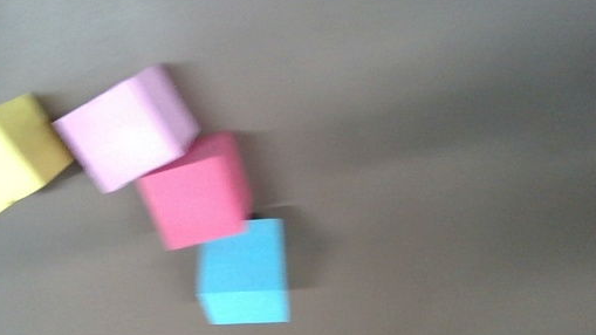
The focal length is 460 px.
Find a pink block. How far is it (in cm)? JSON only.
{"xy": [138, 127], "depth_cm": 30.0}
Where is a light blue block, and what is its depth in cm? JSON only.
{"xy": [242, 280], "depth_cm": 32.8}
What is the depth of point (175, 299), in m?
0.429
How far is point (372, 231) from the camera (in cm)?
38.4
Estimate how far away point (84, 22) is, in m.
0.333
